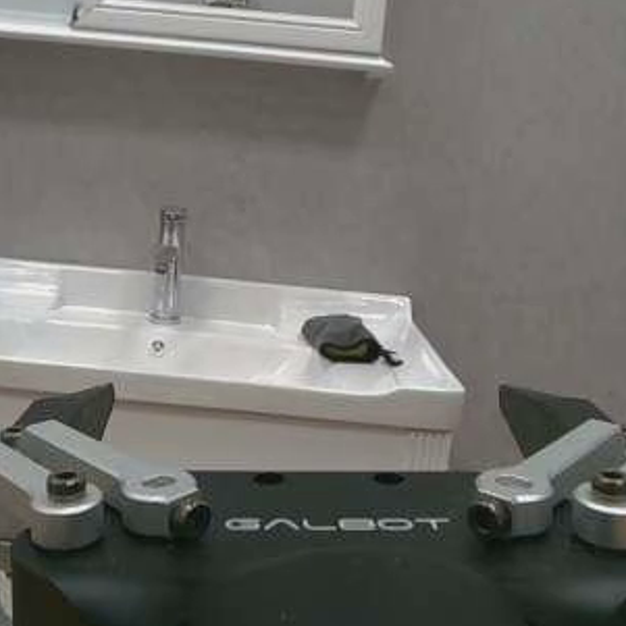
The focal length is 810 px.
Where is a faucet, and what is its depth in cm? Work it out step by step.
Pixel: (165, 313)
Edges: (164, 323), (171, 209)
Size in the image = sqrt((171 - 164)^2 + (323 - 209)^2) = 114 px
Actual size: about 18.0 cm
Depth = focal length * actual size / size in the image = 810 * 18.0 / 114 = 127.9 cm
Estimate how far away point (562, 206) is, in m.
1.301
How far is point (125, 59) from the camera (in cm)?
130.1
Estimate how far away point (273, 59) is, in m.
1.192
